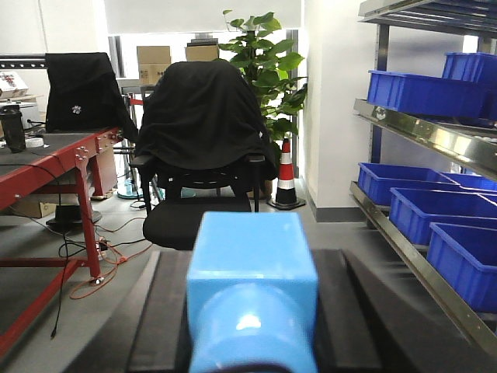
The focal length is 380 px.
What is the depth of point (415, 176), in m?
2.185
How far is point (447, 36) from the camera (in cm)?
214.2
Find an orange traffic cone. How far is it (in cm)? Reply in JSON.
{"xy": [286, 179], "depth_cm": 280.2}
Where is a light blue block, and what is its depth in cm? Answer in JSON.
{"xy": [252, 272], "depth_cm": 8.2}
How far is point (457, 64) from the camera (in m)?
1.905
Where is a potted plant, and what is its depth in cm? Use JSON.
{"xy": [264, 54], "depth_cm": 274.4}
